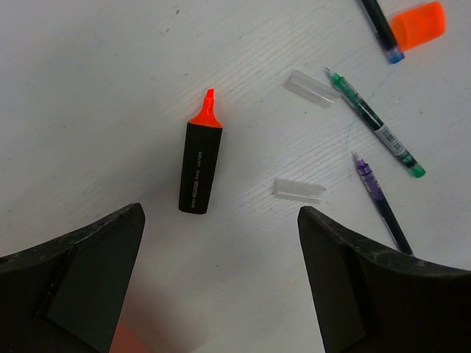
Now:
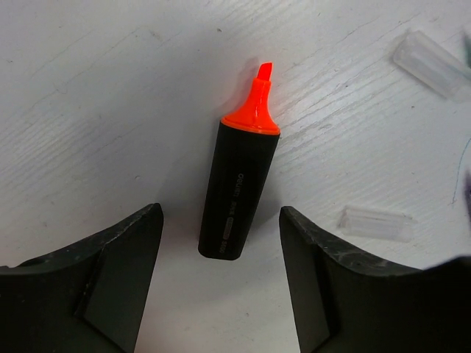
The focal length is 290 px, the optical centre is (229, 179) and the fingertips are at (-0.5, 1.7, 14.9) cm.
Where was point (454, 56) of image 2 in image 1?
[322, 83]
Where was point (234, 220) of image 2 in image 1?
[199, 183]
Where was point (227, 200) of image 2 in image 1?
[194, 169]
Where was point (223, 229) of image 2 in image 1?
[192, 190]
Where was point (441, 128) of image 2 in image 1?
[327, 125]
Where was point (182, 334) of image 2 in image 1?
[170, 282]
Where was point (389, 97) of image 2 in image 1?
[289, 107]
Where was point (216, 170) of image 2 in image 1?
[187, 151]
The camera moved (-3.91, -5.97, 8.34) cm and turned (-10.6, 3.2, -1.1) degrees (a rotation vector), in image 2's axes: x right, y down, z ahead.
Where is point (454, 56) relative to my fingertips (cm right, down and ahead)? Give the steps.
Same point in image 1: (322, 83)
Lens distortion: small
With the camera's turn undone = (322, 83) rotated by (10.6, -3.2, 1.1) degrees = (314, 23)
Parallax in x = 314 - 454 = -140 px
Pixels from centre = 314 - 229 = 85 px
Depth = (focal length × move right - pixels from centre × move ahead) / parallax = (290 × (-3.91) - 85 × 8.34) / (-140) = (-1133.9 - 708.9) / (-140) = -1842.8 / (-140) = 13.2 cm
Right of the camera = (x - centre x) × depth / focal length = (454 - 229) × 13.2 / 290 = 10.2 cm
Down from the camera = (y - centre y) × depth / focal length = (56 - 179) × 13.2 / 290 = -5.6 cm
Offset = (right, down, depth) - fingertips = (10.2, -5.6, 13.2) - (-0.5, 1.7, 14.9) = (10.7, -7.3, -1.7) cm
Between the fingers? no
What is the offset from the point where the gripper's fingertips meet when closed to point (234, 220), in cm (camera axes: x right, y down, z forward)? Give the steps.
Same point in image 1: (199, 183)
Lens distortion: small
With the camera's turn undone = (199, 183) rotated by (10.6, -3.2, 1.1) degrees = (182, 128)
Parallax in y = 128 - 220 = -92 px
Pixels from centre = 128 - 179 = -51 px
Depth = (focal length × move down - pixels from centre × move ahead) / parallax = (290 × (-5.97) - (-51) × 8.34) / (-92) = (-1731.3 - (-425.34)) / (-92) = -1305.96 / (-92) = 14.2 cm
Right of the camera = (x - centre x) × depth / focal length = (234 - 229) × 14.2 / 290 = 0.2 cm
Down from the camera = (y - centre y) × depth / focal length = (220 - 179) × 14.2 / 290 = 2.0 cm
Offset = (right, down, depth) - fingertips = (0.2, 2.0, 14.2) - (-0.5, 1.7, 14.9) = (0.7, 0.3, -0.7) cm
Between the fingers? yes
